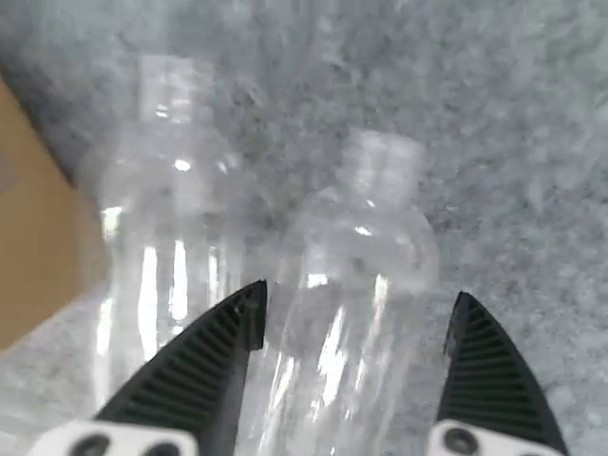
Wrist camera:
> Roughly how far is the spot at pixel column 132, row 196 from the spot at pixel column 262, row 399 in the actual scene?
The real-world distance between the spot at pixel column 132, row 196 and the spot at pixel column 262, row 399 is approximately 78 millimeters.
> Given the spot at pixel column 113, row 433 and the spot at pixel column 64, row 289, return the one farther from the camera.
Given the spot at pixel column 113, row 433 and the spot at pixel column 64, row 289, the farther one from the lens is the spot at pixel column 64, row 289.
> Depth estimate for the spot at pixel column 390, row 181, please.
The range from the camera to the spot at pixel column 390, row 181 is 127 millimeters.
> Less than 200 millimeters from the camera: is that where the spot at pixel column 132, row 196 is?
Yep
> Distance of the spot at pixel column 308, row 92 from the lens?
In this image, the depth of the spot at pixel column 308, row 92 is roughly 121 millimeters.
